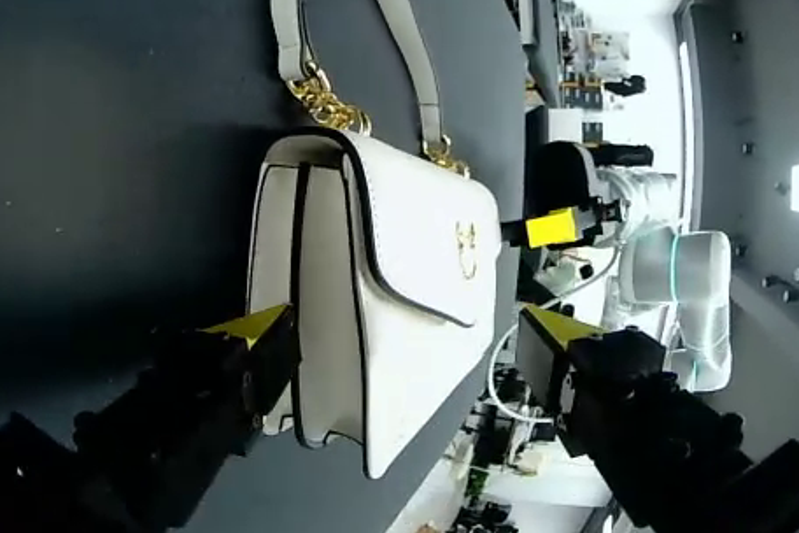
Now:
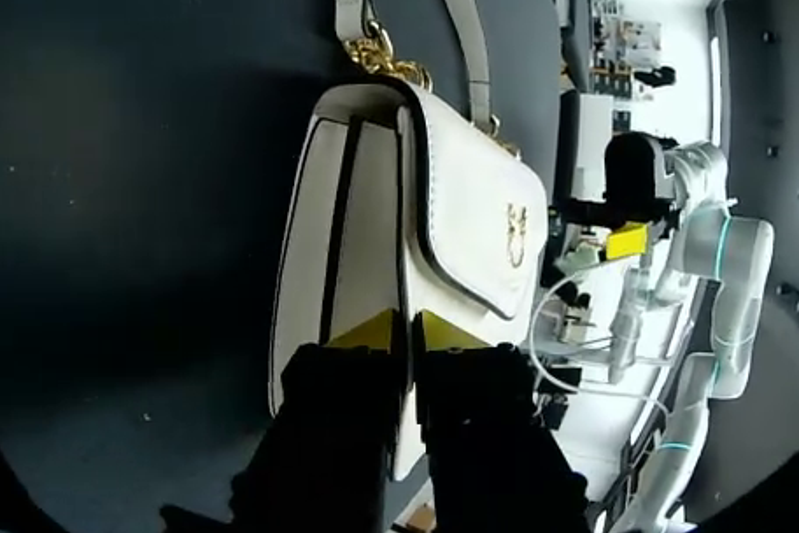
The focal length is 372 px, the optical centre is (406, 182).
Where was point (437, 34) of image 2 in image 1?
[385, 64]
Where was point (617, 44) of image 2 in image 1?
[586, 57]
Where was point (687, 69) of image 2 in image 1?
[657, 76]
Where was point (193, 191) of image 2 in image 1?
[159, 221]
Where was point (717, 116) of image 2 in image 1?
[689, 119]
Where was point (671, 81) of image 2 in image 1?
[642, 89]
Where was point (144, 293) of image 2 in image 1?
[120, 310]
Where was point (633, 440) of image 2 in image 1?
hidden
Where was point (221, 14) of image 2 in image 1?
[177, 64]
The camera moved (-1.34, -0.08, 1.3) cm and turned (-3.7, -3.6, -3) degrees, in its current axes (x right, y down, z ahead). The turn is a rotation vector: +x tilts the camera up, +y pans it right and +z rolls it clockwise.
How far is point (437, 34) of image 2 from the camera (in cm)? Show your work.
In image 1: (385, 64)
Lens distortion: too large to triangulate
Depth by eye ≈ 21.2 cm
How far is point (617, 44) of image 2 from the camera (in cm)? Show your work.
In image 1: (586, 57)
Lens distortion: too large to triangulate
Depth by eye ≈ 380.5 cm
